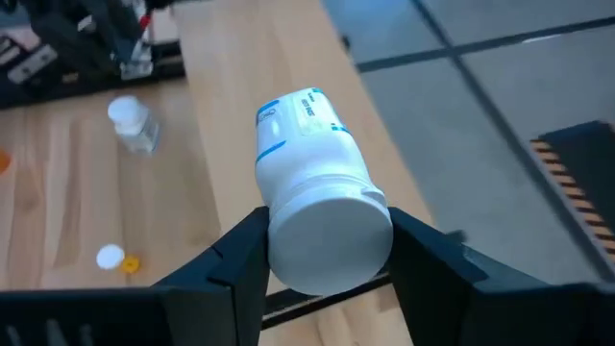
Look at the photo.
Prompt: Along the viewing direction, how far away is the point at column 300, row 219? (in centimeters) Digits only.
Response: 8.6

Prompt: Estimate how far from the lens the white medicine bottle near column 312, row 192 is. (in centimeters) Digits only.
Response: 8.7

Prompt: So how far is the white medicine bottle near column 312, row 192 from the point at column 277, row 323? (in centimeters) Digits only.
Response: 35.0

